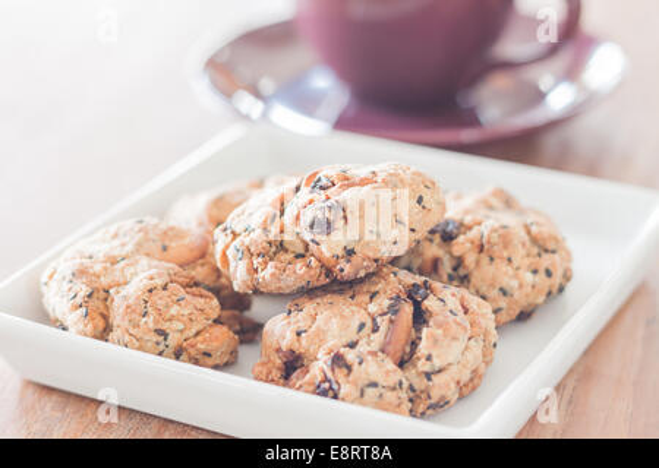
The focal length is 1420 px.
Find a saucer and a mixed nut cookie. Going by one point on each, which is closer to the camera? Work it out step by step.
Saucer: at (476, 114), depth ≈ 49.1 cm
Mixed nut cookie: at (382, 342), depth ≈ 33.7 cm
Depths: 33.7 < 49.1
Answer: mixed nut cookie
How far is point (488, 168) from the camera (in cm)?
42.9
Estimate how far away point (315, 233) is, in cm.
33.7
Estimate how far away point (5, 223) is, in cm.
44.4
